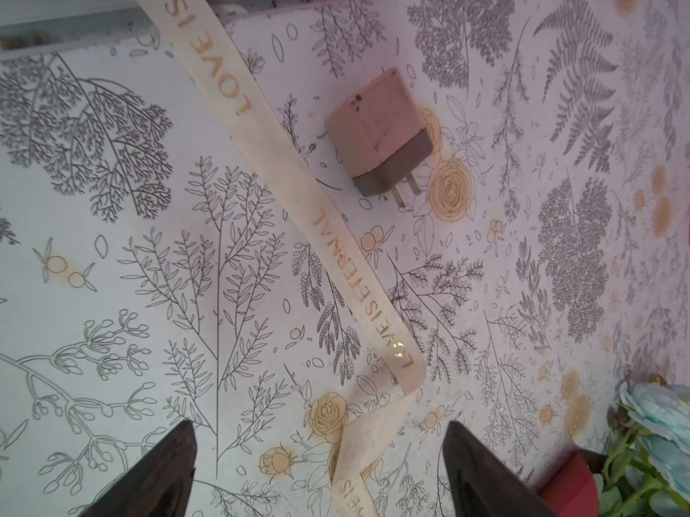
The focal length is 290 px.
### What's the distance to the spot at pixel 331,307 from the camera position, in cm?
about 17.3 centimeters

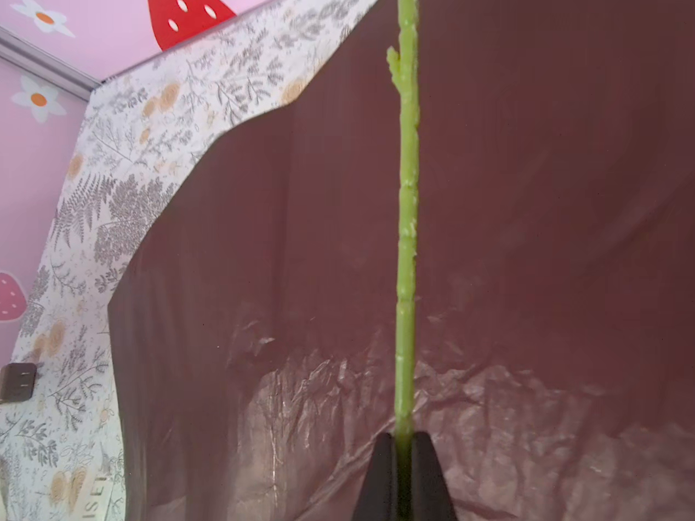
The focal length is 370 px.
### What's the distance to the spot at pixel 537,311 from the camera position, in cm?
about 18.5 centimeters

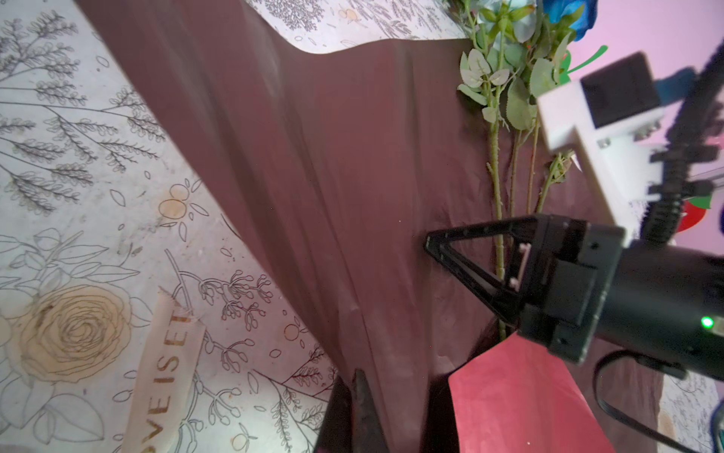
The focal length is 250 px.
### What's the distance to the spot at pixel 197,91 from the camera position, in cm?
about 16.0 centimeters

